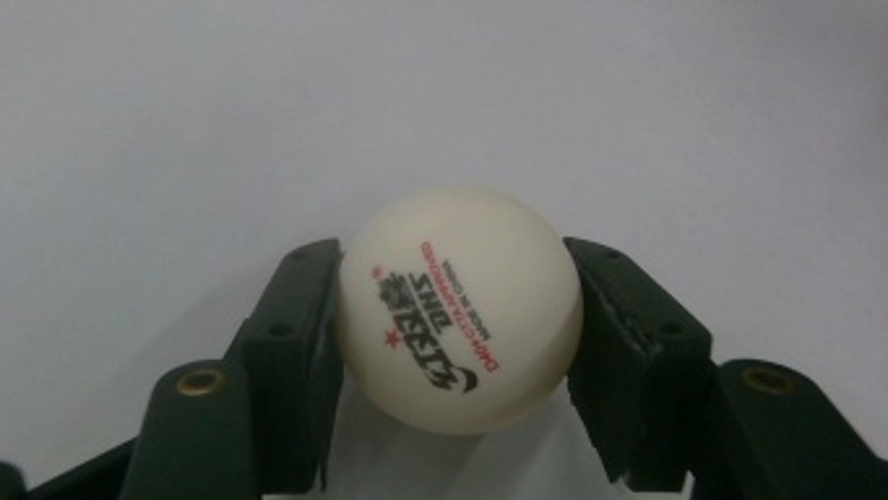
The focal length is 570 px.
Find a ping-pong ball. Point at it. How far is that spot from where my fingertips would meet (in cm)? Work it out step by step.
Where the fingertips would meet: at (444, 288), depth: about 11.4 cm
Ping-pong ball: at (459, 316), depth: about 6.4 cm
Ahead = object depth - fingertip depth = 6.4 - 11.4 = -5.0 cm
Right of the fingertips: about -0.2 cm
Down from the fingertips: about 0.0 cm
Straight-line distance = sqrt(ahead^2 + right^2 + down^2) = sqrt((-5.0)^2 + (-0.2)^2 + 0.0^2) = 5.0 cm
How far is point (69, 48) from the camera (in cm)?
14.7
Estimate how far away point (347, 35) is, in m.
0.163
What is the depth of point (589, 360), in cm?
8.0
